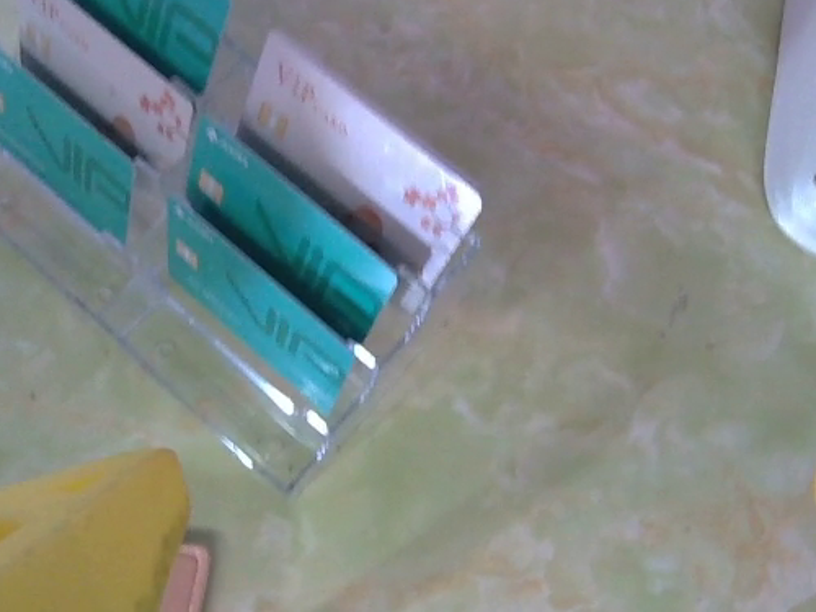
1. If you stood in front of the camera looking at it, would the thin teal credit card at pixel (x=278, y=327) be on your right?
yes
2. For someone facing the lens head-on, which arm, right or left, would have to reach across their body to touch the thin teal credit card at pixel (x=278, y=327)?
left
